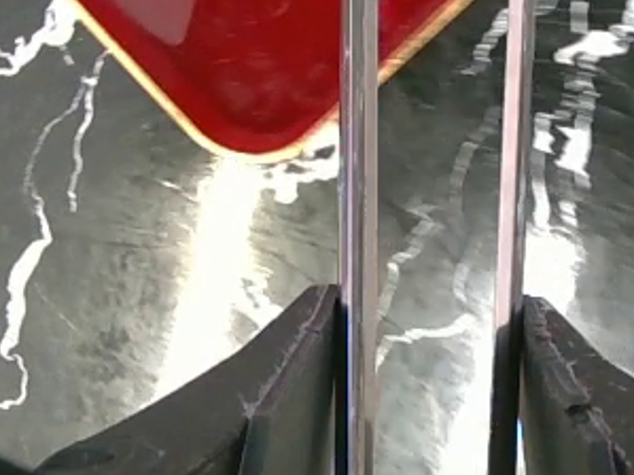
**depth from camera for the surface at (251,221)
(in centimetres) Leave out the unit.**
31.7

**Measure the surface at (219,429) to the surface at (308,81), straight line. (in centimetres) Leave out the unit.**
22.8

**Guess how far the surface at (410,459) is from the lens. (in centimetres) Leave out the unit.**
32.6

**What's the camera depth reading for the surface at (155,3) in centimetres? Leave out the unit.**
30.4

